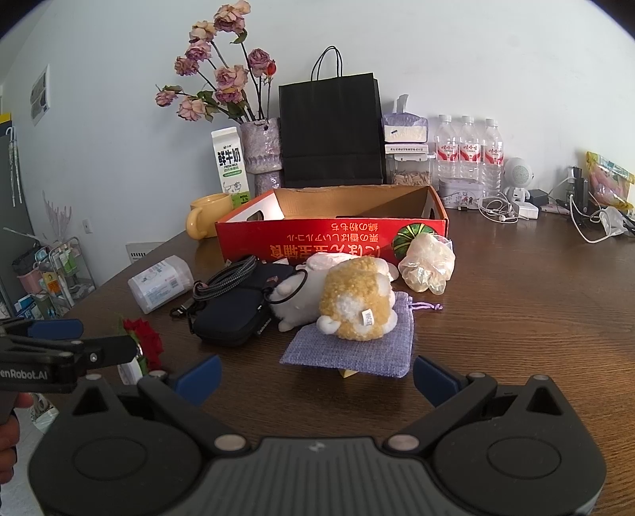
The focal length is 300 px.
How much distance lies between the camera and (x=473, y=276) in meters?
0.346

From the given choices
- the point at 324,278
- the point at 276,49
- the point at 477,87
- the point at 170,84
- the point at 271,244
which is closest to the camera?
the point at 324,278

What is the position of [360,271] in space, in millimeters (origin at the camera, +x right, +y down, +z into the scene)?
(32, -11, 222)

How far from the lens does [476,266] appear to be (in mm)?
371

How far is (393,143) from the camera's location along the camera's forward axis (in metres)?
0.587

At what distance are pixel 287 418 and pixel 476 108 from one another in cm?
80.3

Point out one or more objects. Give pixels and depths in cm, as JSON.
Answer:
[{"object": "lavender pouch", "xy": [349, 349], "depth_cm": 21.7}, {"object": "plush toy", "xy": [349, 304], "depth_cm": 20.8}]

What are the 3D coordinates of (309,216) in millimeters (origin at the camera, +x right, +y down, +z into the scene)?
(-18, -147, 611)

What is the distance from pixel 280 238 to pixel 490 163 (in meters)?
0.579

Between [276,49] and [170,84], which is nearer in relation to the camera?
[276,49]

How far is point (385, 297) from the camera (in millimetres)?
215

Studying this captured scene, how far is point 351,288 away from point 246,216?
0.343m

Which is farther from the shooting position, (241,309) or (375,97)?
(375,97)

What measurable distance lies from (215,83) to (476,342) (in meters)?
0.976

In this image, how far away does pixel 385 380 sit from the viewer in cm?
22.3

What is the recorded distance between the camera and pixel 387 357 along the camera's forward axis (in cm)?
20.4

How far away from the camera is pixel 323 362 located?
0.687 ft

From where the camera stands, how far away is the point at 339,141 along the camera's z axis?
64.9 cm
